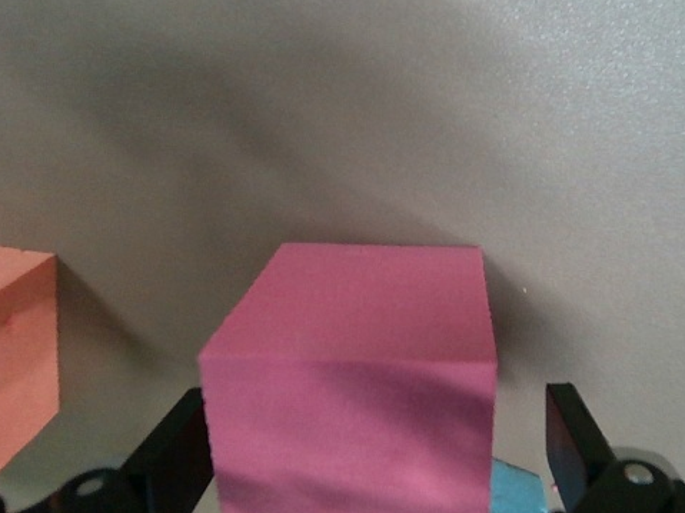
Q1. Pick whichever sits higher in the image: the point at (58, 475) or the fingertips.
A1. The fingertips

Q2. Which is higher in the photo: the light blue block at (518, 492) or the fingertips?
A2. The fingertips

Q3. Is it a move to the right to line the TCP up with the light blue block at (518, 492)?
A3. Yes

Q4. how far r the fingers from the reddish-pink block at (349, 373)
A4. 6.6 cm

